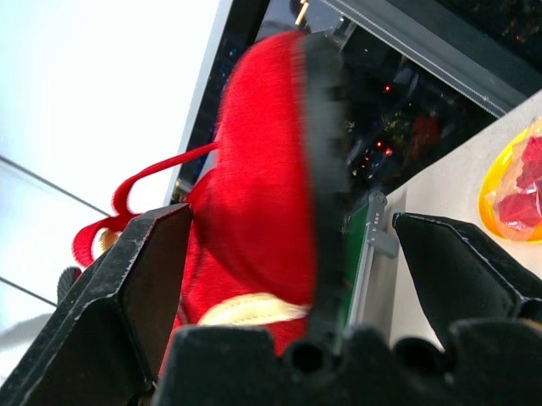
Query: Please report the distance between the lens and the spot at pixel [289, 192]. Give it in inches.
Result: about 3.6 in
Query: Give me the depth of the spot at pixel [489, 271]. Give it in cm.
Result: about 6.5 cm
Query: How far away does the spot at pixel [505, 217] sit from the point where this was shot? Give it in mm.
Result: about 373 mm
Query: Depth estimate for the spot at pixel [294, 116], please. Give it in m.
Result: about 0.095 m
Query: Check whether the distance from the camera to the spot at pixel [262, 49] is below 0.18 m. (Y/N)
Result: Y
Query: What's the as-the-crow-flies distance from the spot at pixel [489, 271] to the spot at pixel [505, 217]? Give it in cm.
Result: about 38.1 cm
